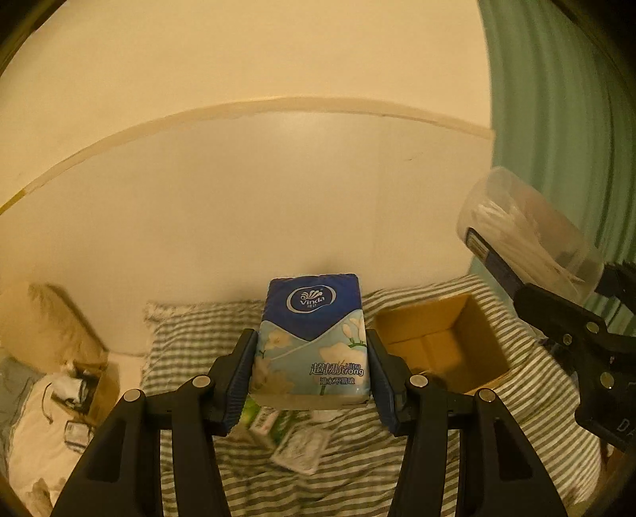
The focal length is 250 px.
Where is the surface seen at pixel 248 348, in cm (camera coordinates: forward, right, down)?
(9.1, -2.4, 3.0)

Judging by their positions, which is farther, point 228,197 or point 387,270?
point 387,270

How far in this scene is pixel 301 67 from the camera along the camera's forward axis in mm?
315

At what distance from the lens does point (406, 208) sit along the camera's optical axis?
48.4 cm

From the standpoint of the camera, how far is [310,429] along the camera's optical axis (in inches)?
13.42

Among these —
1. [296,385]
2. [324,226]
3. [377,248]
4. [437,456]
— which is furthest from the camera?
[377,248]

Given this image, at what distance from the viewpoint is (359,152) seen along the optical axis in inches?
16.27

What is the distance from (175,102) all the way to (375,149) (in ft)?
1.26

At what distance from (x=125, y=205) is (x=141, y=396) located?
0.50m

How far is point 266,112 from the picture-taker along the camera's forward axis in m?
0.35

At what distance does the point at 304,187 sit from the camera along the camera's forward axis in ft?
1.43

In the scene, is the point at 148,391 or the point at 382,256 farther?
the point at 382,256

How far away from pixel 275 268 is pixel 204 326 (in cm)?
19.1

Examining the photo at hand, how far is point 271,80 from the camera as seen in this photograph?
32.3 centimetres

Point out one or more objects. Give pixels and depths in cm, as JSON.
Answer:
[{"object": "tissue pack", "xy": [314, 338], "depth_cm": 9.5}, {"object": "green packet", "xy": [274, 424], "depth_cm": 29.5}]

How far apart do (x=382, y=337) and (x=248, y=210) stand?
1.143ft

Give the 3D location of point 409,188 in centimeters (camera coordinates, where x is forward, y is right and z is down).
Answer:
(46.2, 20.8, -17.3)

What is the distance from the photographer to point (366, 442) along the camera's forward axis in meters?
0.31
